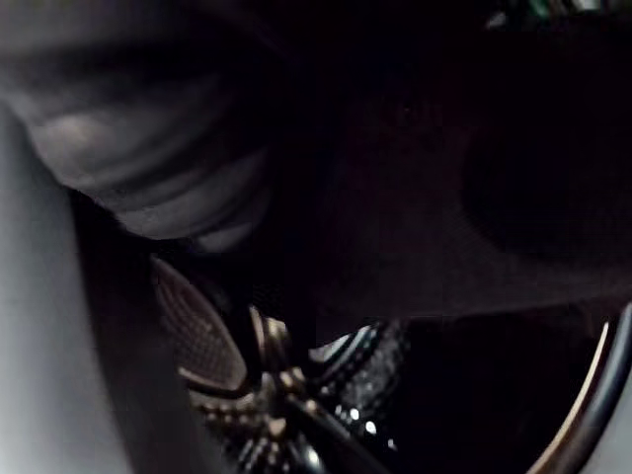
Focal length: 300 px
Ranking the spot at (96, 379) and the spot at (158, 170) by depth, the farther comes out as the spot at (96, 379).
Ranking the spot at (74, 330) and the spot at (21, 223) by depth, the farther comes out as the spot at (74, 330).
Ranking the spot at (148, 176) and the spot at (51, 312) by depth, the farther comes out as the spot at (51, 312).
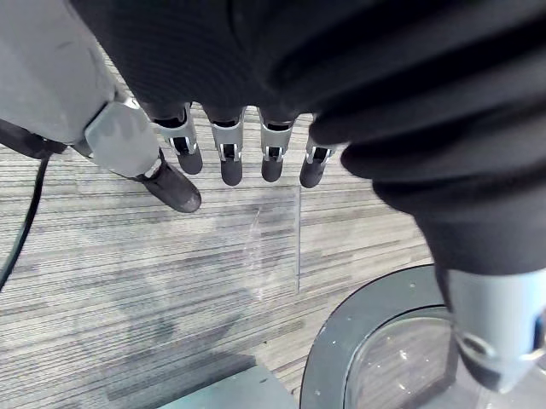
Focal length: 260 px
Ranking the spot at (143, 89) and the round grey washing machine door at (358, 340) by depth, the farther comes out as the round grey washing machine door at (358, 340).
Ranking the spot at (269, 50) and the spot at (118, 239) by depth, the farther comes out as the spot at (118, 239).
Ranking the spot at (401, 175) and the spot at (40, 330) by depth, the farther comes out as the spot at (40, 330).
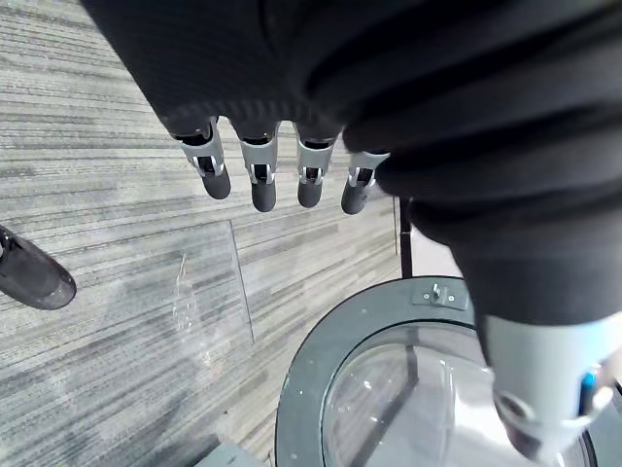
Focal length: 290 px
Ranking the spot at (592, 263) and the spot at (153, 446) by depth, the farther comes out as the spot at (153, 446).
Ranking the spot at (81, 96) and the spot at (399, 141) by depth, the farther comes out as the spot at (81, 96).
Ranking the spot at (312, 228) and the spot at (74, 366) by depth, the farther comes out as the spot at (312, 228).
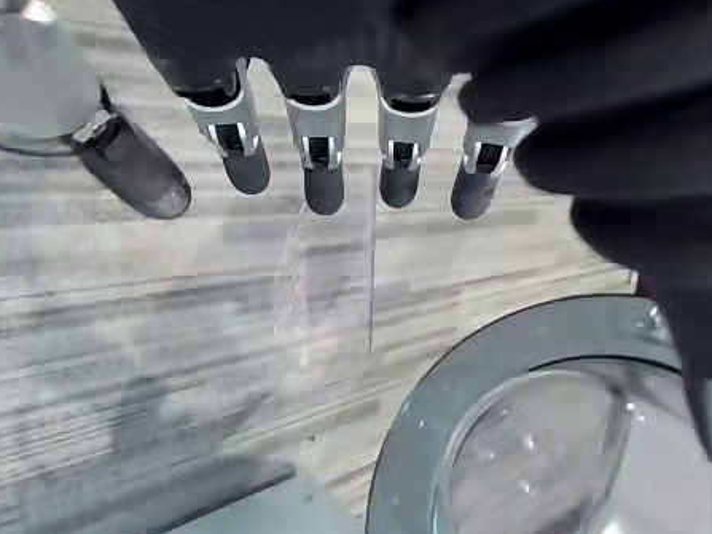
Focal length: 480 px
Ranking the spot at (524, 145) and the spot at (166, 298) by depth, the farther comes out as the spot at (166, 298).
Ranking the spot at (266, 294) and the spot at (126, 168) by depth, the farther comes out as the spot at (266, 294).
